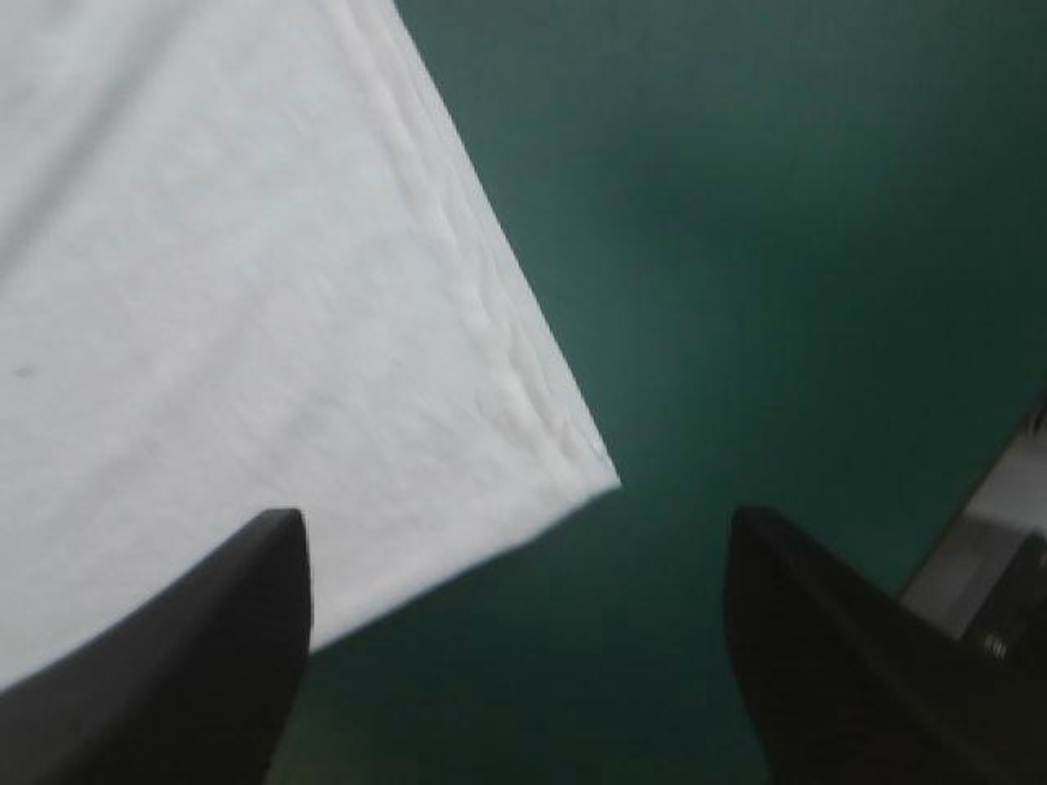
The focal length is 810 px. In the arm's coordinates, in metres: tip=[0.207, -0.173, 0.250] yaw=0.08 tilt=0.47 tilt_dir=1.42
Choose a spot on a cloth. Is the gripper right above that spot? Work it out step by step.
Cloth: pixel (267, 303)
Going straight down, the gripper lands at: (467, 487)
Gap right in the picture ≈ -0.069 m
Gap up in the picture ≈ 0.067 m
Picture right, in the arm's axes = (cos(yaw), sin(yaw)) = (cos(0.08), sin(0.08)) = (0.997, 0.080)
Picture up, in the arm's axes = (-sin(yaw), cos(yaw)) = (-0.080, 0.997)
Move = gap right * picture right + gap up * picture up = -0.069 * (0.997, 0.080) + 0.067 * (-0.080, 0.997) = (-0.074, 0.061) m
Target = tip + move = (0.207, -0.173) + (-0.074, 0.061) = (0.133, -0.112) m
Length of the move = sqrt((-0.074)^2 + 0.061^2) = 0.096 m
Lined up (within 0.02 m)? 0.096 >= 0.02, so no
